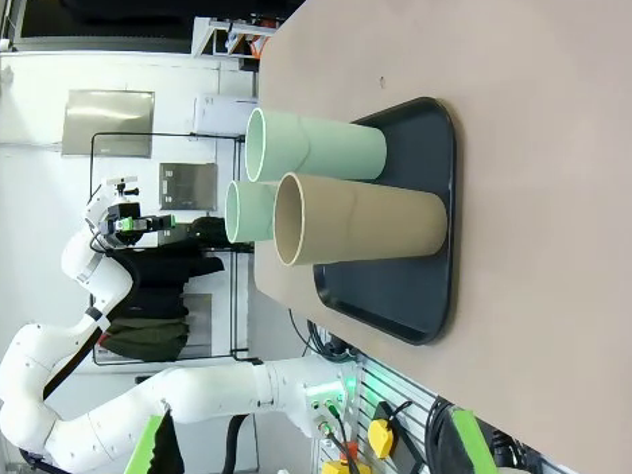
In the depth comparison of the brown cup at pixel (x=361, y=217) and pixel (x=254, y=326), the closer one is the brown cup at pixel (x=361, y=217).
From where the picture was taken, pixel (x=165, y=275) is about 392cm away.
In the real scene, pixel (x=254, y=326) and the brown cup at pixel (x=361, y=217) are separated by 405cm, point to point.
